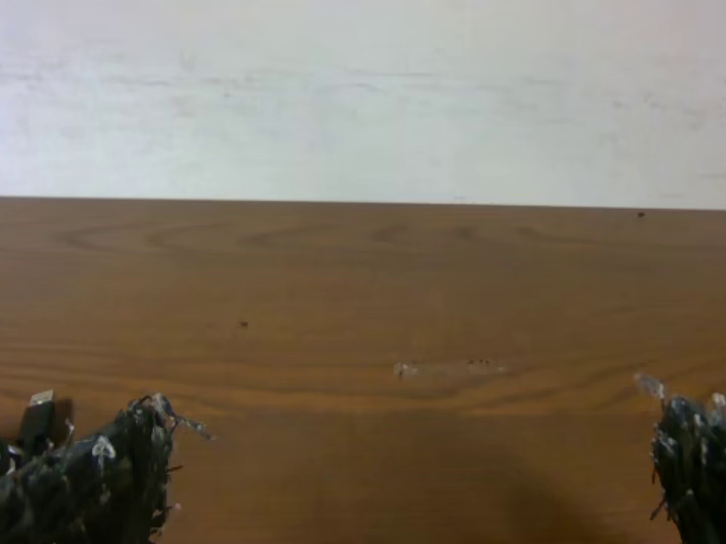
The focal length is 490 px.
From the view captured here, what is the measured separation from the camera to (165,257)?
500 millimetres

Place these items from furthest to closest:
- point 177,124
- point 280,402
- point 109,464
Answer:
point 177,124, point 280,402, point 109,464

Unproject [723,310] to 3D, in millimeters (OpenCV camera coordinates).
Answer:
(329, 35, 420)

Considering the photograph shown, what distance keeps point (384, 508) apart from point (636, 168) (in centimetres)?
52.5

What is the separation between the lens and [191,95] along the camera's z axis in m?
0.563

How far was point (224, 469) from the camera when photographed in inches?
11.39

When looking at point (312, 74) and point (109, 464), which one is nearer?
point (109, 464)

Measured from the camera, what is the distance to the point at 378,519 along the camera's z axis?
0.261 metres

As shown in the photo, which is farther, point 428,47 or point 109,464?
point 428,47

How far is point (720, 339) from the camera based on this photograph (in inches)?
15.11

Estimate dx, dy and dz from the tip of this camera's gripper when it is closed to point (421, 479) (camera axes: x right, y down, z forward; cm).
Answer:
(2.7, 8.5, 18.5)

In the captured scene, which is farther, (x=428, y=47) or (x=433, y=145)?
(x=433, y=145)

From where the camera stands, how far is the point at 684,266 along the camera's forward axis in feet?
1.596

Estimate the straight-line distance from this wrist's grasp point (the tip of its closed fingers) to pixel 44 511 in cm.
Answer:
5.6

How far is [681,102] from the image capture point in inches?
21.32

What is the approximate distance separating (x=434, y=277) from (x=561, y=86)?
10.88 inches

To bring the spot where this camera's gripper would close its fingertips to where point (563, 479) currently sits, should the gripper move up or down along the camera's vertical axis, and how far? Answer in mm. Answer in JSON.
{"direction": "down", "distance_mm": 87}

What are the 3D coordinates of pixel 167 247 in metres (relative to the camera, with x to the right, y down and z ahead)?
(-0.199, -0.026, 0.519)

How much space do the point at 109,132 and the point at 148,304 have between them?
268 millimetres

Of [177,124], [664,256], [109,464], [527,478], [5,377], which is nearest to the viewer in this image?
[109,464]

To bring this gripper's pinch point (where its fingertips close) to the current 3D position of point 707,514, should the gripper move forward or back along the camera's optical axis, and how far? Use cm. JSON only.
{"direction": "back", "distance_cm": 1.7}

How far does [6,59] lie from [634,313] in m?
0.690

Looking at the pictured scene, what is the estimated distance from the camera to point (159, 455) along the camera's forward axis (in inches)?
3.75

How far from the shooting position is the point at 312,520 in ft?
0.857

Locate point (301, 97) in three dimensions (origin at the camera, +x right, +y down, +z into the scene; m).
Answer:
(-0.068, -0.197, 0.558)

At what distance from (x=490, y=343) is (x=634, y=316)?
0.466ft

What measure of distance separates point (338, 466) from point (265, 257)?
0.260 meters
